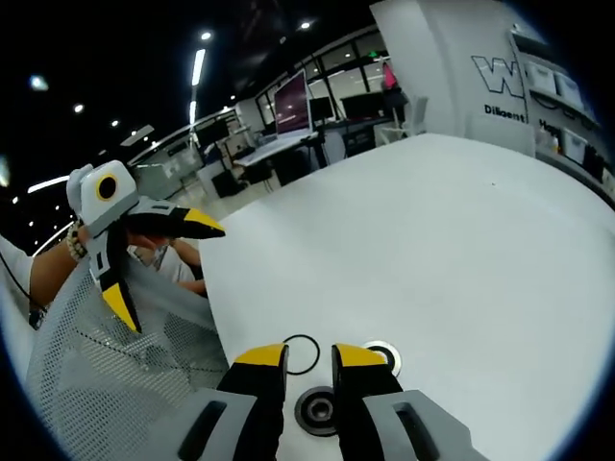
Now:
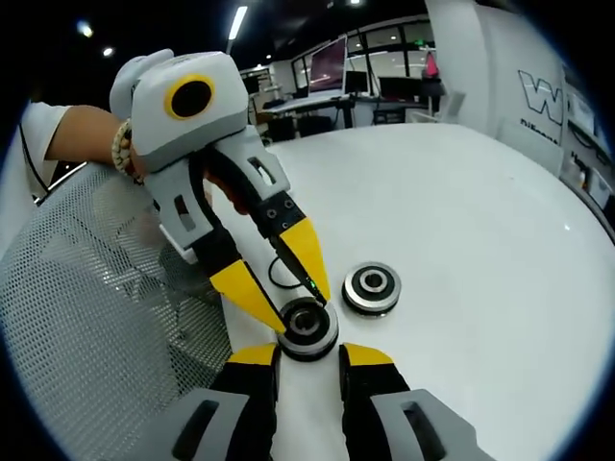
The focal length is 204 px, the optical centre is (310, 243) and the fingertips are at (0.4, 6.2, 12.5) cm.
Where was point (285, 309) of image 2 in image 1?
[302, 399]
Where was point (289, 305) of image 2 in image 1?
[306, 395]
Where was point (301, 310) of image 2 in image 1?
[316, 400]
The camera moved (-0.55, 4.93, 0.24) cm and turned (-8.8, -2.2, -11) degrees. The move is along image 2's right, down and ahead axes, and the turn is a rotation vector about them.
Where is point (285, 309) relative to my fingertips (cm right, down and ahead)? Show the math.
In image 1: (302, 399)
Lens distortion: too large to triangulate
Estimated depth: about 13.5 cm
Right of the camera: about -1.7 cm
Down from the camera: about 4.6 cm
Offset = (right, down, depth) - fingertips = (-1.7, 4.6, 13.5) - (0.4, 6.2, 12.5) = (-2.1, -1.6, 1.0) cm
Is that point where the fingertips would close? maybe
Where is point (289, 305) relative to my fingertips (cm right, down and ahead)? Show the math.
In image 1: (306, 395)
Lens distortion: too large to triangulate
Estimated depth: about 13.6 cm
Right of the camera: about -1.4 cm
Down from the camera: about 4.3 cm
Offset = (right, down, depth) - fingertips = (-1.4, 4.3, 13.6) - (0.4, 6.2, 12.5) = (-1.8, -1.9, 1.1) cm
Is that point where the fingertips would close? no
